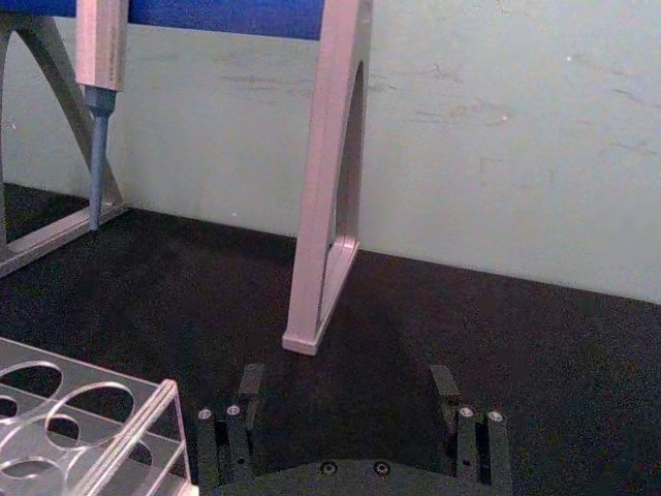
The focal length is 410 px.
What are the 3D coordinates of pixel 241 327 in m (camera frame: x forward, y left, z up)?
(0.318, 0.068, -0.062)

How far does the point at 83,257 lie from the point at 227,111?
0.202m

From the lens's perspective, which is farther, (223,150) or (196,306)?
(223,150)

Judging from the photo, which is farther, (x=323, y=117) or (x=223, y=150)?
(x=223, y=150)

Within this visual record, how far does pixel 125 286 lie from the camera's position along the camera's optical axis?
0.351 meters

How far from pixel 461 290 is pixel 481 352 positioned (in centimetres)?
8.3

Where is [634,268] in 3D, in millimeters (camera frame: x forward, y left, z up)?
(387, -295, -19)

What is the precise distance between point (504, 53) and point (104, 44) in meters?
0.301

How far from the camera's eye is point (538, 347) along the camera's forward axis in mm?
322

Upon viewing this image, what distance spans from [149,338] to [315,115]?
0.200 meters

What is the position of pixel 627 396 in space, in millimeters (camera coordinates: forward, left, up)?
(284, -211, -104)

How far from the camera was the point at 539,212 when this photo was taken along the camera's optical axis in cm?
38.5

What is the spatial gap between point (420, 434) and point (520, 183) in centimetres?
25.0

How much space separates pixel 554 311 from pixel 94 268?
1.385 feet

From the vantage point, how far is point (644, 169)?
1.147 feet

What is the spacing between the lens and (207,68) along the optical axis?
404 millimetres

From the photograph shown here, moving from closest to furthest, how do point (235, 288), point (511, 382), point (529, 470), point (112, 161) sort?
point (529, 470) → point (511, 382) → point (235, 288) → point (112, 161)

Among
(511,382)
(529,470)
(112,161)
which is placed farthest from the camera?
(112,161)

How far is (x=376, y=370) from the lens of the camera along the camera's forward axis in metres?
0.288

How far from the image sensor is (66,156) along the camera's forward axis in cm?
49.7

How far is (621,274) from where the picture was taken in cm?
39.3

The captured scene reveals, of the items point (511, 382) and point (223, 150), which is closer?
point (511, 382)

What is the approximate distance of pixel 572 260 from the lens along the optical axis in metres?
0.398
